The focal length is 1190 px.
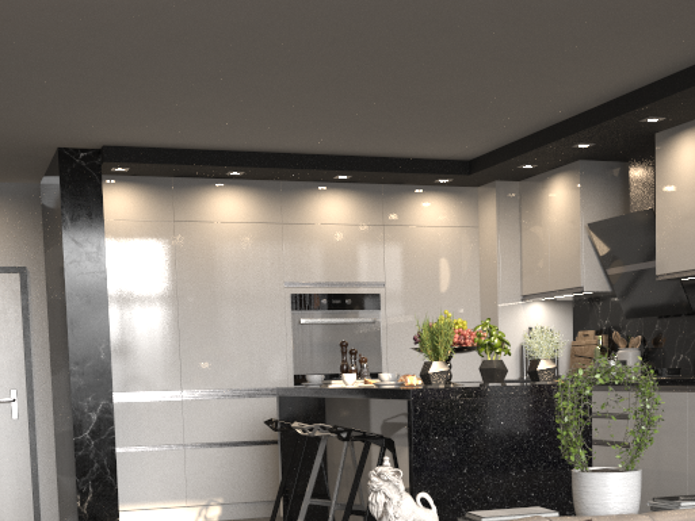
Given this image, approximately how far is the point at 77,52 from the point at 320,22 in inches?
44.5

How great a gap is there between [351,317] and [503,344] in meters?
3.04

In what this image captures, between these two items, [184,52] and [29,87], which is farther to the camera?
[29,87]

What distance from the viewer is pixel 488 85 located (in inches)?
245

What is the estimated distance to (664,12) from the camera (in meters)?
5.04

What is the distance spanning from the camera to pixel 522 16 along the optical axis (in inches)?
199

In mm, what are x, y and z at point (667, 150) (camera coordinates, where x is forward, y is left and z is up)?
(6853, -1805, 607)

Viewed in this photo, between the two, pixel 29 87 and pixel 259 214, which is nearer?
pixel 29 87

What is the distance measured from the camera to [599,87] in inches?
248

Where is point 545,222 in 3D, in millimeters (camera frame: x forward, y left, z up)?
(8214, -1348, 250)

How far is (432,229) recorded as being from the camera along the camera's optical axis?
8.69 metres

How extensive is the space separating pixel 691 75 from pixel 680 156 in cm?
91

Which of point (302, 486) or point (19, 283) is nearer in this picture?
point (302, 486)

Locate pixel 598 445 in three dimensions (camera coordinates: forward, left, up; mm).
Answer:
(7093, -1525, -1113)

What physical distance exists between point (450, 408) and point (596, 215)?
118 inches

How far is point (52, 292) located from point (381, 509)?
18.1 feet

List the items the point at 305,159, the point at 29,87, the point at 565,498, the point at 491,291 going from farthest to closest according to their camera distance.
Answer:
the point at 491,291, the point at 305,159, the point at 29,87, the point at 565,498

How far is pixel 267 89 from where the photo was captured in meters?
6.22

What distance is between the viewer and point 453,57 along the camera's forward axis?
5666 millimetres

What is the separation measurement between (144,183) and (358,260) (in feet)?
5.06

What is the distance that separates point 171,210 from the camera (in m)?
8.10

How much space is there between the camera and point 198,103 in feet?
21.3

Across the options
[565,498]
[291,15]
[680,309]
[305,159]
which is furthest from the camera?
[305,159]
